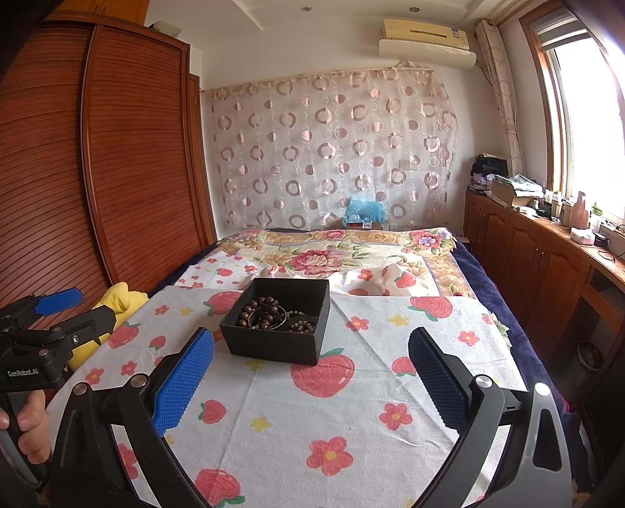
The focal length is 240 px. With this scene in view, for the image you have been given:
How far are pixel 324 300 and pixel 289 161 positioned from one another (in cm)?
195.3

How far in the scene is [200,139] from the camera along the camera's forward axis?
1931 mm

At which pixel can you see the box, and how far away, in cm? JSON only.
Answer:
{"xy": [273, 346], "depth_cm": 28.5}

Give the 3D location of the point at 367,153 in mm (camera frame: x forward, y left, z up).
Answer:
(1891, -488, 952)

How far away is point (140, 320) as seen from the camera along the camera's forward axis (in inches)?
15.32

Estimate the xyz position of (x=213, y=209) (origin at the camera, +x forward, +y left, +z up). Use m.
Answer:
(2.320, 1.022, 0.565)

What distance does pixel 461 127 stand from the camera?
5.192ft

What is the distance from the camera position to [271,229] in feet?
5.354

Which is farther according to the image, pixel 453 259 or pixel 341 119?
pixel 341 119

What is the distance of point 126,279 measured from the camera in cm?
81.6

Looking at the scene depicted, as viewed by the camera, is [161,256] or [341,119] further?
[341,119]

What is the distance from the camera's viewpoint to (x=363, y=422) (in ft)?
0.684

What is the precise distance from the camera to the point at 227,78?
1732mm

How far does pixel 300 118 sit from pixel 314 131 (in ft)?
0.569

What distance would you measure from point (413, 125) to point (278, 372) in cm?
212.4

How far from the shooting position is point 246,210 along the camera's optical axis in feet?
7.488

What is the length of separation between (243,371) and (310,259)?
0.976m

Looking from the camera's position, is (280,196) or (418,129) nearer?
(418,129)
